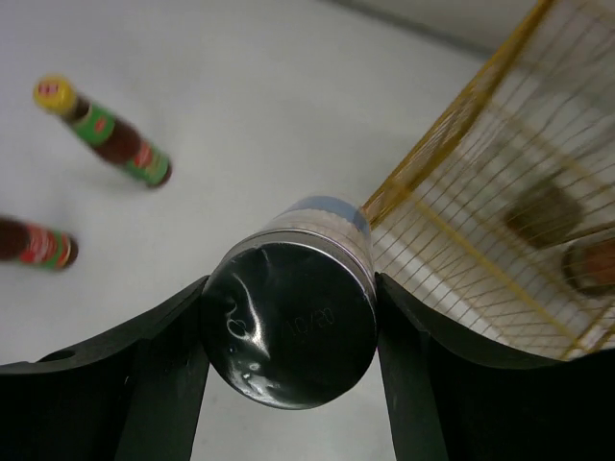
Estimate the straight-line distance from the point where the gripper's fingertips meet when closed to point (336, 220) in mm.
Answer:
30

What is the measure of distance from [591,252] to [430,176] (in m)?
0.186

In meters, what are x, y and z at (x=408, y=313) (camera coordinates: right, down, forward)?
(0.026, 0.021, 0.099)

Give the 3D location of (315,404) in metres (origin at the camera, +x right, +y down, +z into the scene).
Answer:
(0.002, 0.055, 0.122)

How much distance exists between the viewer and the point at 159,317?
99mm

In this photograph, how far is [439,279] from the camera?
43.9cm

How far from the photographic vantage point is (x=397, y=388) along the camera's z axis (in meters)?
0.108

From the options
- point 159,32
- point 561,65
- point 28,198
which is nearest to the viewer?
point 561,65

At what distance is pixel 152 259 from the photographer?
480 millimetres

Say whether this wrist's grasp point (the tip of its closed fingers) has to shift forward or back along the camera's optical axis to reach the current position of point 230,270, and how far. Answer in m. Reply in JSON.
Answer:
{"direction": "back", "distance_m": 0.031}

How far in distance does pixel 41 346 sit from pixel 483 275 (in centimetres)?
54.5

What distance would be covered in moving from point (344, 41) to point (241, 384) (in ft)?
1.688

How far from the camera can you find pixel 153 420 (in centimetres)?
8.5

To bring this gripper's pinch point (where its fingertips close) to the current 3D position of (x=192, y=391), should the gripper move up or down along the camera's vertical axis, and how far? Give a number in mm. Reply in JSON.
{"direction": "down", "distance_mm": 28}

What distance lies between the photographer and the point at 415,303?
0.359ft

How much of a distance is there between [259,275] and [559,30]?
20.35 inches

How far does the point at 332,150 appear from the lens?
49.0 cm

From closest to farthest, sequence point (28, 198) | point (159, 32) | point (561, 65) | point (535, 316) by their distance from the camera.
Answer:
1. point (535, 316)
2. point (561, 65)
3. point (28, 198)
4. point (159, 32)

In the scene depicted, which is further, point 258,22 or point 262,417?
point 258,22

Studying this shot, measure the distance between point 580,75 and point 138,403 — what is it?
59.4 centimetres

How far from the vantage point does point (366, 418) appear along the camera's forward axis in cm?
41.7

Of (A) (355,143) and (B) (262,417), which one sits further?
(A) (355,143)

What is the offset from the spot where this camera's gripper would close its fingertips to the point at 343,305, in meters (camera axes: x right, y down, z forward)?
(0.016, 0.003, -0.032)

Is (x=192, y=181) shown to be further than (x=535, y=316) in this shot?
Yes

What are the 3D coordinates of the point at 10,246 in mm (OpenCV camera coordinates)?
(-314, 14, 393)

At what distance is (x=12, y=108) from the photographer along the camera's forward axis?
55.1cm

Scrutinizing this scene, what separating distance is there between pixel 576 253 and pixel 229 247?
37.6 cm
